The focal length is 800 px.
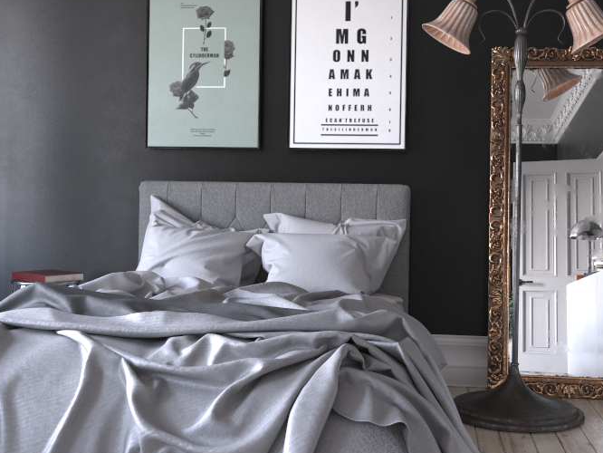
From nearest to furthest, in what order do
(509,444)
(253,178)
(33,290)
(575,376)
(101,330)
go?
(101,330), (33,290), (509,444), (575,376), (253,178)

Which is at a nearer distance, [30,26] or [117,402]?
[117,402]

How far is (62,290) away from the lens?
345 centimetres

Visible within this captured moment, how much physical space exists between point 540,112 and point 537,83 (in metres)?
0.19

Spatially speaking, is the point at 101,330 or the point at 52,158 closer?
the point at 101,330

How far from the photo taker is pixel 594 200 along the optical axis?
4931mm

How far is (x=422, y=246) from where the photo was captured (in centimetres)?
522

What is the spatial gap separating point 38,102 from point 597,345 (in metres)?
4.04

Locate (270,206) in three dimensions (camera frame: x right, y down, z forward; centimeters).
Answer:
(-20, -13, 521)

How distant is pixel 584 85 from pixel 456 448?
315 cm

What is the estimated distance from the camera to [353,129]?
5.22m

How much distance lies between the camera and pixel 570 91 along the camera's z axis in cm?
499

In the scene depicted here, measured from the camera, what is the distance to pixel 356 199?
5.12m

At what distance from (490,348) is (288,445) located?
278cm

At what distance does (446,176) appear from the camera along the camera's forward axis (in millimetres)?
5181

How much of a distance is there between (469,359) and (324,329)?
8.07 ft

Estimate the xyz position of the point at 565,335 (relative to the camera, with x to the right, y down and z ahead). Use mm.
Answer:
(1634, 676, 4915)

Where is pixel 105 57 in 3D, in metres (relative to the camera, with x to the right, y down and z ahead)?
(-1.34, -1.16, 5.54)

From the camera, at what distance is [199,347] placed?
9.37 ft

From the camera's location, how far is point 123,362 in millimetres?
2743

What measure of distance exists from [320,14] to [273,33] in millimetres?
339

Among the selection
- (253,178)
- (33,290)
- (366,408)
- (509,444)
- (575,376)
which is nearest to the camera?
(366,408)

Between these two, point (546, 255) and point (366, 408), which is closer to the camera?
point (366, 408)
